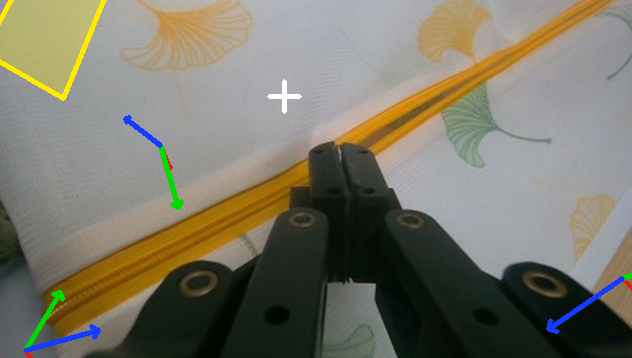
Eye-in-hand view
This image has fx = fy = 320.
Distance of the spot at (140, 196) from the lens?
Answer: About 9.4 centimeters
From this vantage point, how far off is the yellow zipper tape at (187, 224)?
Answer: About 9.5 centimeters
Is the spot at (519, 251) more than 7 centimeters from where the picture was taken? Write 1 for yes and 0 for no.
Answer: 1
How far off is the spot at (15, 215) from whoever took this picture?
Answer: About 8.0 centimeters
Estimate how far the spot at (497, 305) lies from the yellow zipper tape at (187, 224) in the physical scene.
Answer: About 8.0 centimeters
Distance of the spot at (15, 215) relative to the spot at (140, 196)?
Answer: About 2.8 centimeters
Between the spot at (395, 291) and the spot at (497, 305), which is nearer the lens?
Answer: The spot at (497, 305)
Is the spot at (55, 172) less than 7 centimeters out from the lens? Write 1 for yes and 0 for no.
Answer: 0
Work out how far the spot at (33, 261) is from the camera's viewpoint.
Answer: About 7.9 centimeters
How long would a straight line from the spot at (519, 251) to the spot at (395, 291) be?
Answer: About 11.1 centimeters
